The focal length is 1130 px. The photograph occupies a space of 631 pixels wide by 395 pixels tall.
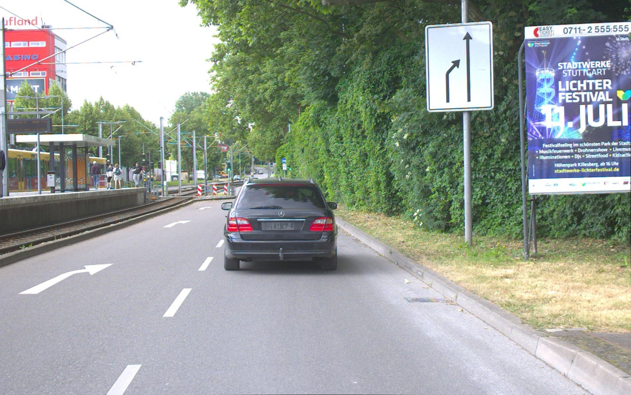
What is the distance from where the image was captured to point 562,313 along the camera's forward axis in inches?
431

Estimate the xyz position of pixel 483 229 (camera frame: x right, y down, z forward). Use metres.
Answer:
(3.52, 0.74, 23.36)

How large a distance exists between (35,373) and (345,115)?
32.7 meters

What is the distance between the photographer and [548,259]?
18.3 m

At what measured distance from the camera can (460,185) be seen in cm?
2394

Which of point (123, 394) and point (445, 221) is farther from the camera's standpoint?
point (445, 221)

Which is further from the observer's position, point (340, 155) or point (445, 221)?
point (340, 155)

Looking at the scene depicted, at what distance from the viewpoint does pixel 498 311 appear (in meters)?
11.5

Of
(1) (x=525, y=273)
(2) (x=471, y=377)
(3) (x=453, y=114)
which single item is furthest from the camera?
(3) (x=453, y=114)

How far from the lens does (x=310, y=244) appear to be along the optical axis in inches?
654

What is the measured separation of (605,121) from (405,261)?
13.5 ft

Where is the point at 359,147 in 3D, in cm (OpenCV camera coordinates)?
(155, -156, 3819)

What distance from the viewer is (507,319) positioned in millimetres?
10893

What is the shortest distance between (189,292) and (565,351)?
6.81 metres

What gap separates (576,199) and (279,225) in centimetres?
723

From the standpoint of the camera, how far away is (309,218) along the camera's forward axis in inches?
655

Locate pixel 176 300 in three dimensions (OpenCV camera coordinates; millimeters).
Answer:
(-1662, 1284, 13644)

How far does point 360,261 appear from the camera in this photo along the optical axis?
19.8m

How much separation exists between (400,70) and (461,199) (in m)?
10.2

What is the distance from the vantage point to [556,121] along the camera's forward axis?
58.4 ft

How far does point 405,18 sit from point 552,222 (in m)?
9.04

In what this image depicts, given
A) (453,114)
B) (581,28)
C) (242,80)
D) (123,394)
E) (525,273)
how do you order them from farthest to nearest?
(242,80) → (453,114) → (581,28) → (525,273) → (123,394)

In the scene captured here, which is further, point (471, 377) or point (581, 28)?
point (581, 28)
